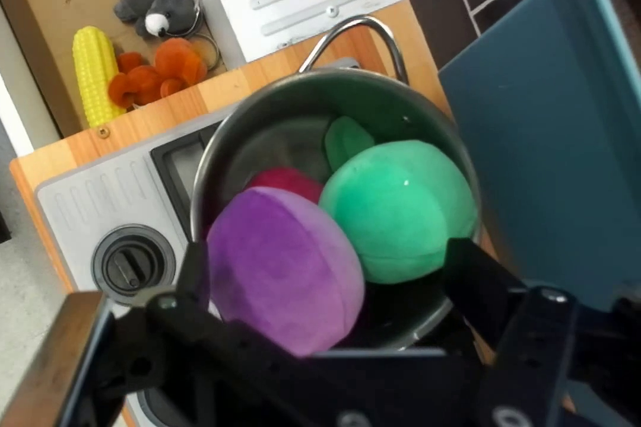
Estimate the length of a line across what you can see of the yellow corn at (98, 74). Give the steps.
True size ≈ 3.1 cm
Edges: (77, 79), (117, 71)
Apparent size = √((117 − 77)² + (79 − 71)²) = 41 px
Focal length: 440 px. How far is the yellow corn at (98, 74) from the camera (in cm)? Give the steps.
Distance = focal length × true size / apparent size = 440 × 3.1 / 41 = 33.3 cm
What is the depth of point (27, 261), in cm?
84.7
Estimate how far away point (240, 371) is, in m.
0.081
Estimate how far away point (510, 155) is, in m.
0.220
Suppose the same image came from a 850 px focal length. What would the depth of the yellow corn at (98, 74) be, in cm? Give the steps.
Distance = focal length × true size / apparent size = 850 × 3.1 / 41 = 64.3 cm
